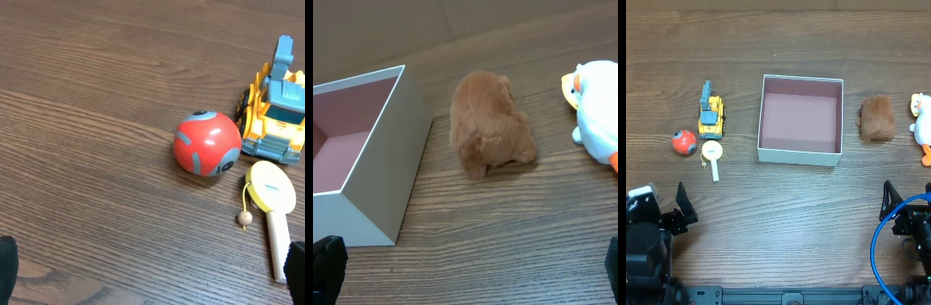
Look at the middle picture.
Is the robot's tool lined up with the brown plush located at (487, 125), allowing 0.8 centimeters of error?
no
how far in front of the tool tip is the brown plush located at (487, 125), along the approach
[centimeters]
The brown plush located at (487, 125): 17.2 centimeters.
